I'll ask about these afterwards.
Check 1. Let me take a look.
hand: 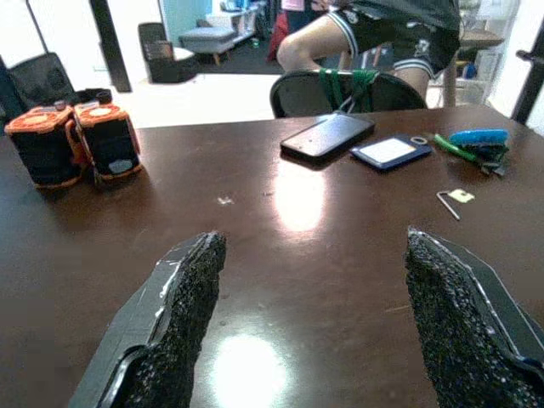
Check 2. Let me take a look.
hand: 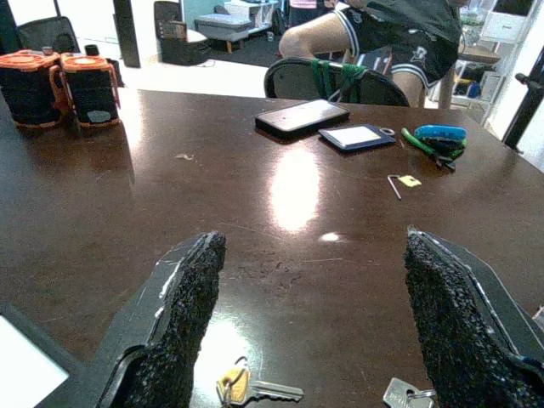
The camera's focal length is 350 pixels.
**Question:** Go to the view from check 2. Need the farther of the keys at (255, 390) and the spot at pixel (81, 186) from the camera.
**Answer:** spot at pixel (81, 186)

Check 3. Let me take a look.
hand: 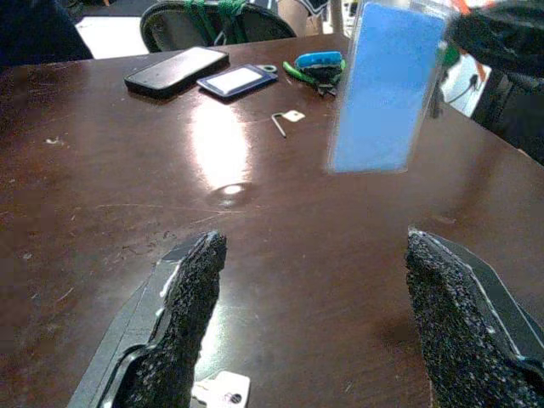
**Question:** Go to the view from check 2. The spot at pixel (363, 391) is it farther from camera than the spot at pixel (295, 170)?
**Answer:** No.

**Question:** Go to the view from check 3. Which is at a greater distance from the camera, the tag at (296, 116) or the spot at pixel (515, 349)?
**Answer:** tag at (296, 116)

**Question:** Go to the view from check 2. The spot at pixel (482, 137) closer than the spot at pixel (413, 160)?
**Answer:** No.

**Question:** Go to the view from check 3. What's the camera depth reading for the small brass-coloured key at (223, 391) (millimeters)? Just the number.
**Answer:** 196

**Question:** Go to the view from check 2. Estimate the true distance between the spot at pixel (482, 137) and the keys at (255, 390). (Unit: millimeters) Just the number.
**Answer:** 573

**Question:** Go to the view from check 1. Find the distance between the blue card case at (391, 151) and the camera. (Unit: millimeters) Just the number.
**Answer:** 506

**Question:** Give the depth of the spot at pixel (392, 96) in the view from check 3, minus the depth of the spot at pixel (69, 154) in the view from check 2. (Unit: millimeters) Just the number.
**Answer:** -259

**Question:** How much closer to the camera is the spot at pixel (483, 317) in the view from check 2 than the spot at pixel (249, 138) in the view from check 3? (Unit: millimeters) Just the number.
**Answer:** 336

